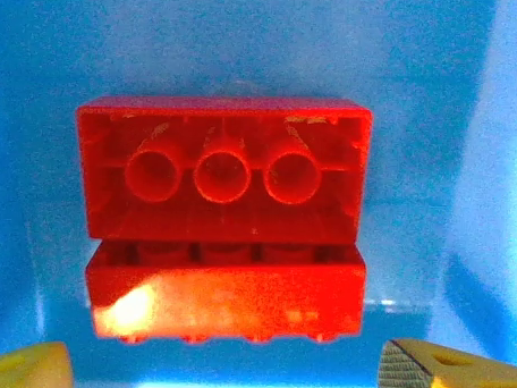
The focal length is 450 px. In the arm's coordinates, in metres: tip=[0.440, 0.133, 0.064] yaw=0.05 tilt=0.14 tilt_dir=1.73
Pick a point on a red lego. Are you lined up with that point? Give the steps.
Red lego: pixel (222, 201)
Where the gripper would land: (226, 334)
Offset right in the image ≈ 0.000 m
Offset up in the image ≈ 0.032 m
Image right, in the arm's axes = (cos(yaw), sin(yaw)) = (cos(0.05), sin(0.05)) = (0.999, 0.050)
Image up, in the arm's axes = (-sin(yaw), cos(yaw)) = (-0.050, 0.999)
Move = offset right * image right + offset up * image up = 0.000 * (0.999, 0.050) + 0.032 * (-0.050, 0.999) = (-0.002, 0.032) m
Goal = tip + move = (0.440, 0.133) + (-0.002, 0.032) = (0.438, 0.165) m
Length of the move = sqrt((-0.002)^2 + 0.032^2) = 0.032 m
Lined up (within 0.02 m)? 0.032 >= 0.02, so no
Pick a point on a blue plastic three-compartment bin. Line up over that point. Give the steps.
Blue plastic three-compartment bin: pixel (449, 28)
Where the gripper would land: (226, 334)
Offset right in the image ≈ 0.055 m
Offset up in the image ≈ 0.067 m
Image right, in the arm's axes = (cos(yaw), sin(yaw)) = (cos(0.05), sin(0.05)) = (0.999, 0.050)
Image up, in the arm's axes = (-sin(yaw), cos(yaw)) = (-0.050, 0.999)
Move = offset right * image right + offset up * image up = 0.055 * (0.999, 0.050) + 0.067 * (-0.050, 0.999) = (0.052, 0.070) m
Goal = tip + move = (0.440, 0.133) + (0.052, 0.070) = (0.492, 0.203) m
Length of the move = sqrt(0.052^2 + 0.070^2) = 0.087 m
Lined up to begin with (within 0.02 m)? 0.087 >= 0.02, so no
